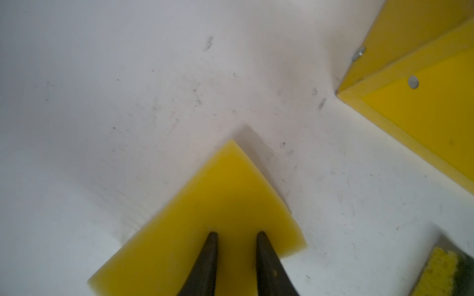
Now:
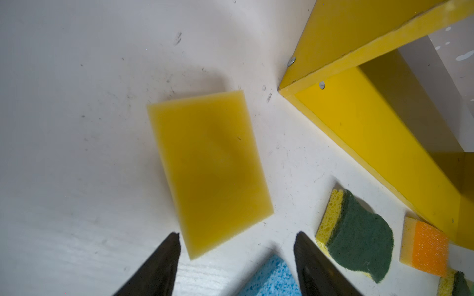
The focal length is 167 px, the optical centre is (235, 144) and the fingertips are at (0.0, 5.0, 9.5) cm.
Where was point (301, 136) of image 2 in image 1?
[373, 157]
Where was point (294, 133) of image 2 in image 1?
[360, 153]
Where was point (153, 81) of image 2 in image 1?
[179, 91]
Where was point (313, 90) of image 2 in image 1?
[393, 89]
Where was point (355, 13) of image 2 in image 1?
out of view
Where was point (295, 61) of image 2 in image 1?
[365, 53]
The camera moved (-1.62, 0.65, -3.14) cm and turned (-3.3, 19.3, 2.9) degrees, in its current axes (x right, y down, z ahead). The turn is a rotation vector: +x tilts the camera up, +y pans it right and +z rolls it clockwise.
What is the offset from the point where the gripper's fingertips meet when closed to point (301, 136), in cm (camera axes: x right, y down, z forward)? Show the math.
Same point in image 1: (373, 157)
Lens distortion: small
Corrected for the turn = (373, 157) rotated by (3.3, -19.3, -2.9) degrees = (297, 141)
Parallax in y = 141 - 136 = 5 px, too small to triangulate
Estimated depth: about 19.3 cm
Right of the camera = (x - centre x) * depth / focal length = (301 - 235) * 19.3 / 167 = 7.6 cm
Down from the camera = (y - centre y) * depth / focal length = (136 - 144) * 19.3 / 167 = -0.9 cm
Offset = (right, down, depth) - fingertips = (7.6, -0.9, 19.3) - (0.0, 5.0, 9.5) = (7.6, -5.9, 9.8) cm
Is that point where the fingertips would close? no
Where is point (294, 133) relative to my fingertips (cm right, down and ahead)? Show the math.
Same point in image 1: (360, 153)
Lens distortion: small
Corrected for the turn = (360, 153) rotated by (3.3, -19.3, -2.9) degrees = (288, 139)
Parallax in x = 288 - 294 = -6 px, too small to triangulate
Estimated depth: about 18.8 cm
Right of the camera = (x - centre x) * depth / focal length = (294 - 235) * 18.8 / 167 = 6.6 cm
Down from the camera = (y - centre y) * depth / focal length = (133 - 144) * 18.8 / 167 = -1.2 cm
Offset = (right, down, depth) - fingertips = (6.6, -1.2, 18.8) - (0.0, 5.0, 9.5) = (6.6, -6.2, 9.3) cm
Is that point where the fingertips would close? no
